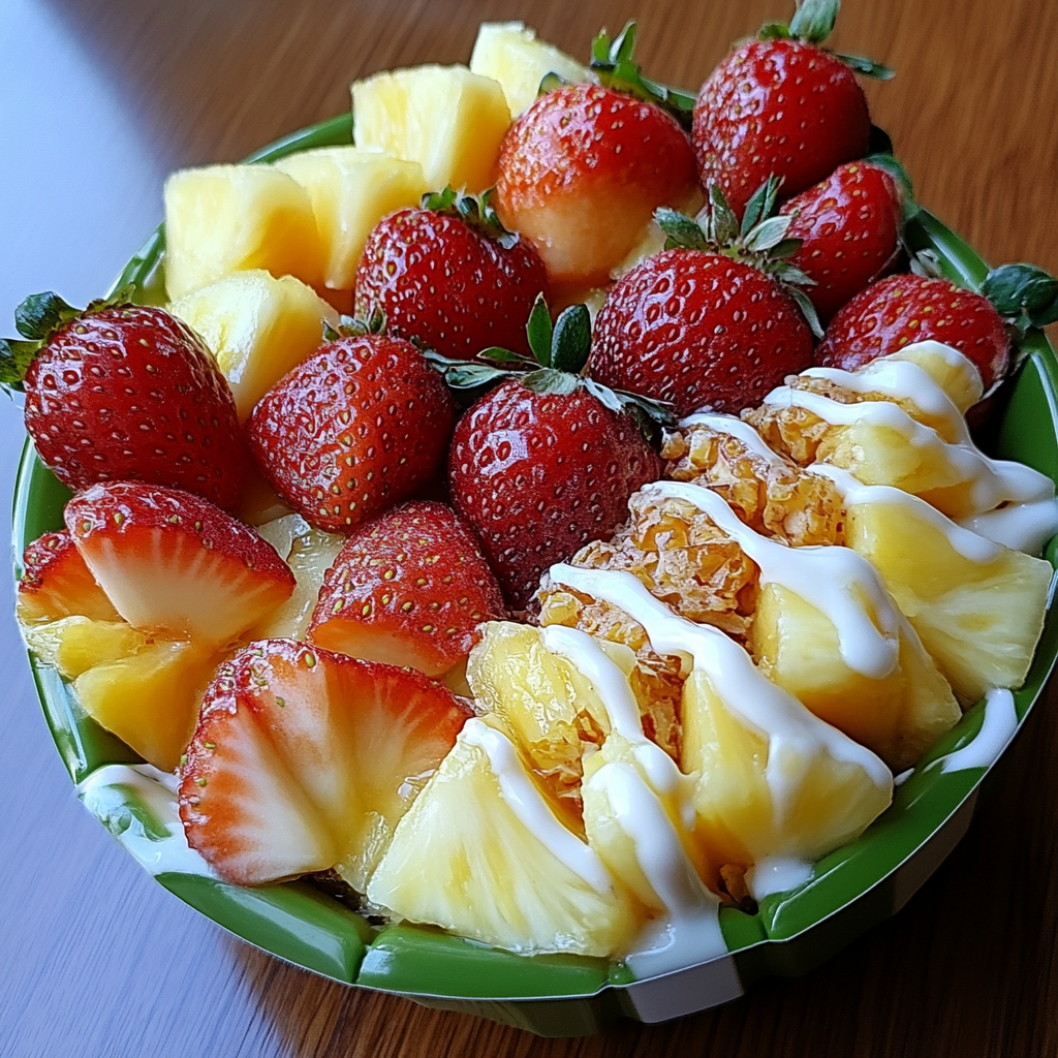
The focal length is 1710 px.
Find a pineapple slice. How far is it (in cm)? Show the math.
Location: (500, 862)
Opposite edges: (415, 802), (625, 945)
Size in pixels = sqrt((625 - 415)^2 + (945 - 802)^2) = 254 px
Physical size ≈ 3.3 cm
Distance from the camera = focal length * physical size / size in pixels = 1710 * 3.3 / 254 = 22.2 cm
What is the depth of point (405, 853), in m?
0.223
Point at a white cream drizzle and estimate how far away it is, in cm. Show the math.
Location: (730, 684)
Opposite edges: (562, 563), (889, 788)
Size in pixels = sqrt((889 - 562)^2 + (788 - 563)^2) = 397 px
Physical size ≈ 5.1 cm
Distance from the camera = focal length * physical size / size in pixels = 1710 * 5.1 / 397 = 22.0 cm
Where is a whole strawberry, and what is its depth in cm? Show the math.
Location: (547, 459)
Opposite edges: (509, 603), (585, 309)
Size in pixels = sqrt((585 - 509)^2 + (603 - 309)^2) = 304 px
Physical size ≈ 4.7 cm
Distance from the camera = focal length * physical size / size in pixels = 1710 * 4.7 / 304 = 26.4 cm
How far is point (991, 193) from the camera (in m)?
0.354
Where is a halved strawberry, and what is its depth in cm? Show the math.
Location: (309, 761)
Opposite edges: (184, 828), (446, 690)
Size in pixels = sqrt((446 - 184)^2 + (828 - 690)^2) = 296 px
Physical size ≈ 4.0 cm
Distance from the camera = focal length * physical size / size in pixels = 1710 * 4.0 / 296 = 23.1 cm
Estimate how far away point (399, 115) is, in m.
0.317
